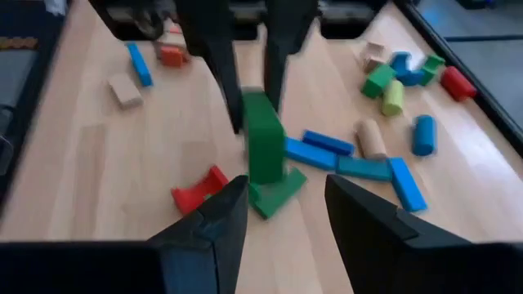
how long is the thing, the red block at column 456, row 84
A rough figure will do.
0.06 m
